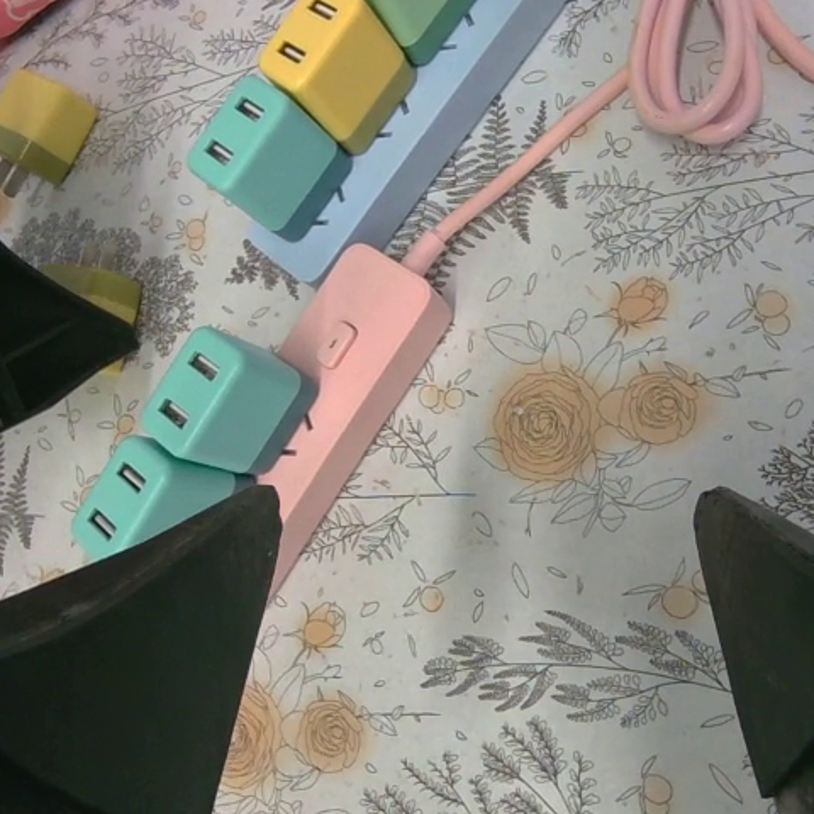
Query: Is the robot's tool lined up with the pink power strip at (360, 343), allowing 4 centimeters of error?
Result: No.
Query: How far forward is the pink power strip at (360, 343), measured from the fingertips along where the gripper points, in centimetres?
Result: 11.1 centimeters.
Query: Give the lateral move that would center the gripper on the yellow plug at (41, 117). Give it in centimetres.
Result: 21.9 centimeters left.
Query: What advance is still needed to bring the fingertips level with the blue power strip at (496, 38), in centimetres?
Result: 21.1 centimeters.
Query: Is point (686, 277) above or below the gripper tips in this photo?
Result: Above.
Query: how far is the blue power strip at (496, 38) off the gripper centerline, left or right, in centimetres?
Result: 0.3 centimeters right.
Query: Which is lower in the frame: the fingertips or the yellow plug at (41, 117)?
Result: The fingertips.
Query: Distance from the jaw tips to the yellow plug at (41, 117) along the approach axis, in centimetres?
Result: 25.6 centimeters.
